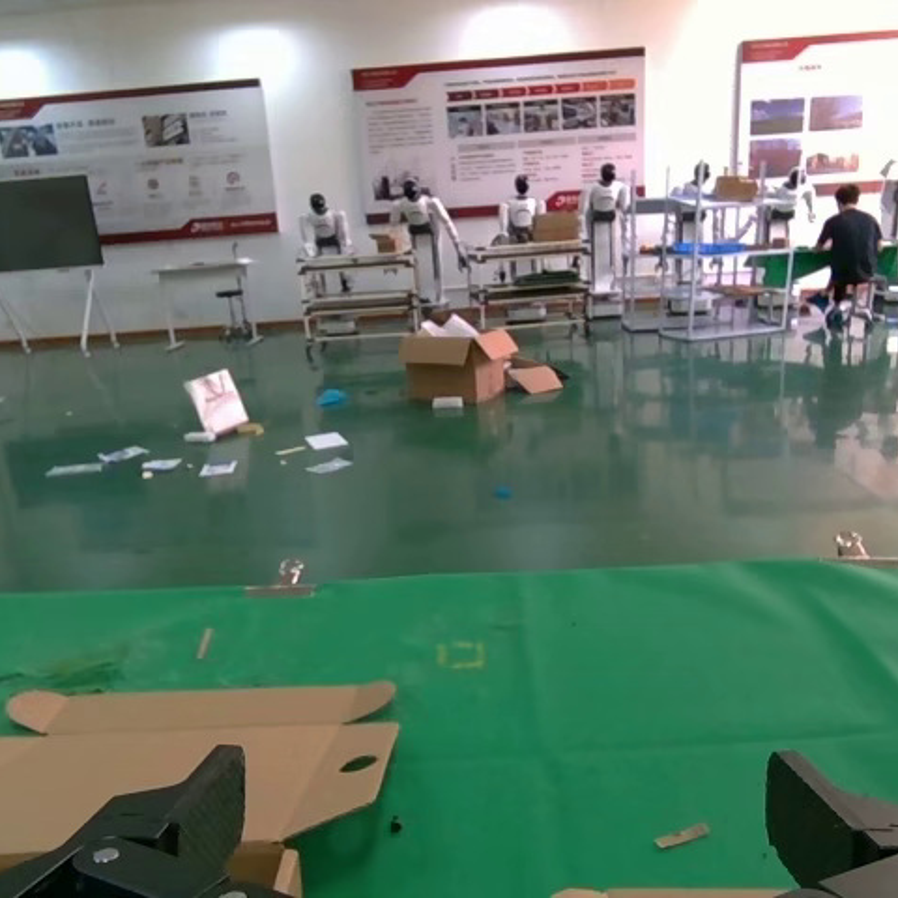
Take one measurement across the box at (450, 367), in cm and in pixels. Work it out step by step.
Actual span: about 59.9 cm
Endpoints: (407, 368), (504, 366)
Apparent span = sqrt((504 - 407)^2 + (368 - 366)^2) = 97 px
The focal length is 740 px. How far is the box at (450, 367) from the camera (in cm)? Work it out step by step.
Distance = focal length * actual span / apparent span = 740 * 59.9 / 97 = 457.0 cm
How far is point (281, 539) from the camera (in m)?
2.990
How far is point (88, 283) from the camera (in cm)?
686.5
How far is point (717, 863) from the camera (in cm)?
40.9
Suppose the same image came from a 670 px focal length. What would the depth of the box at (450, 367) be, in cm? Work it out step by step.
Distance = focal length * actual span / apparent span = 670 * 59.9 / 97 = 413.7 cm
